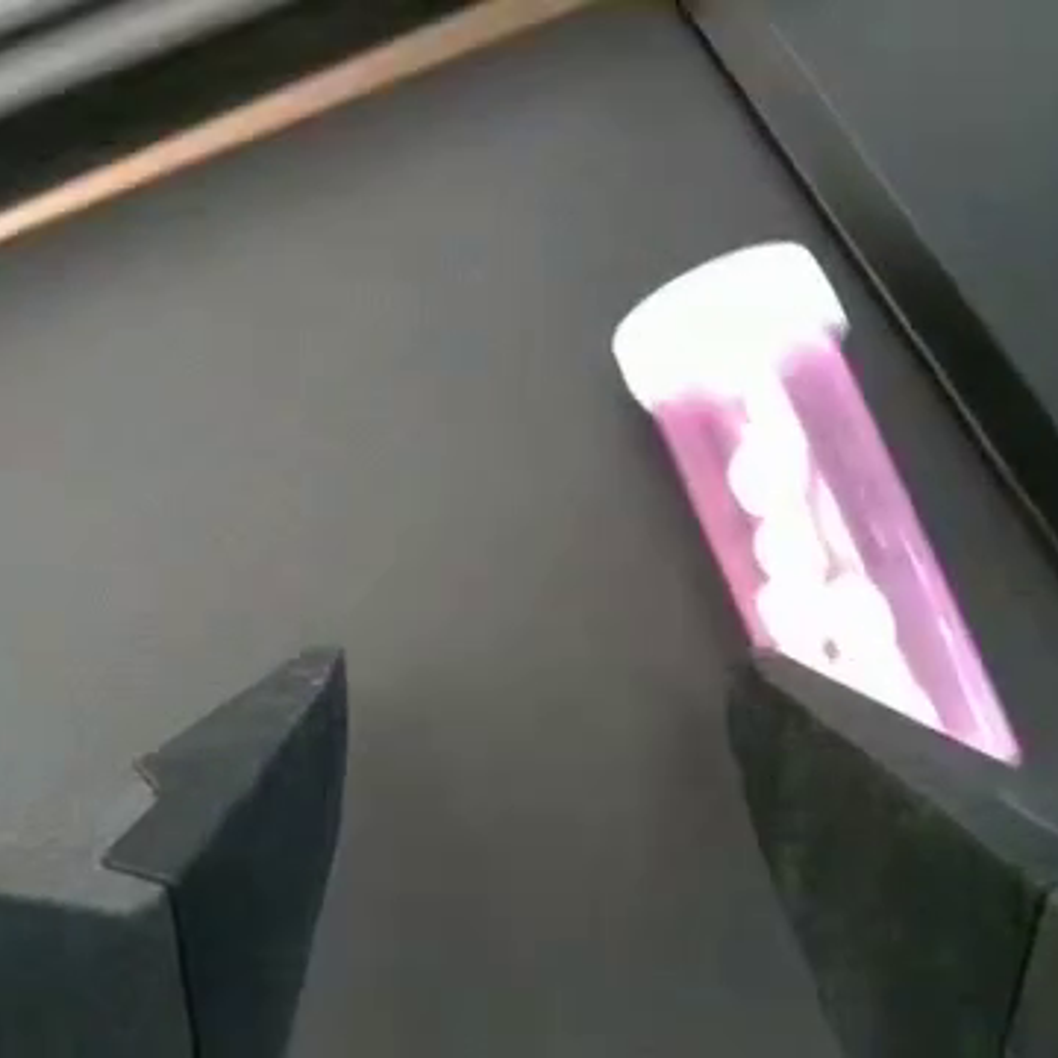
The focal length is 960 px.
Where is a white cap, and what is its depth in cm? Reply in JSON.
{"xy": [730, 318], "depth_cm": 11.9}
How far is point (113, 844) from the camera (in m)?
0.064
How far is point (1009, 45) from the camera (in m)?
0.145
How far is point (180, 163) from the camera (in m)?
0.144
